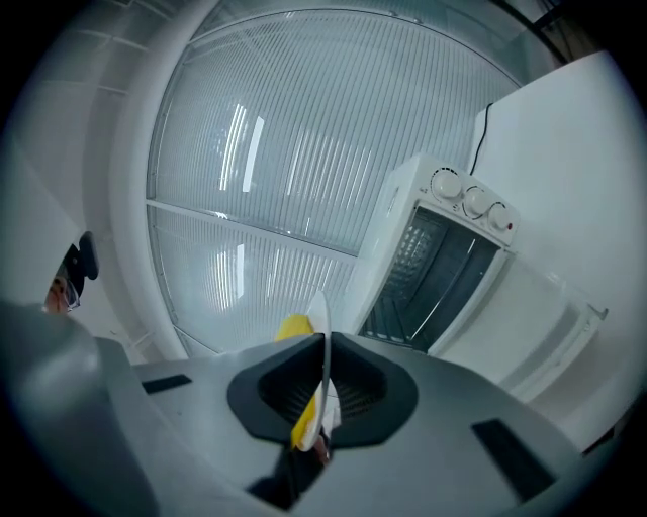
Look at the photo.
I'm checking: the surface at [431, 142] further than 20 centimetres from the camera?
Yes
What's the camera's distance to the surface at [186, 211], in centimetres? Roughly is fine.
Approx. 57 centimetres
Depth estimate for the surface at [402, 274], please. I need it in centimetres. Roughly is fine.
Approx. 50 centimetres
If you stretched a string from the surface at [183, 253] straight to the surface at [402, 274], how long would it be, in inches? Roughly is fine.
Approx. 42 inches
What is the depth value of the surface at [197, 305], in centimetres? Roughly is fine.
Approx. 78 centimetres
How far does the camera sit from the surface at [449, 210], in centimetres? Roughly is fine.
Approx. 19 centimetres
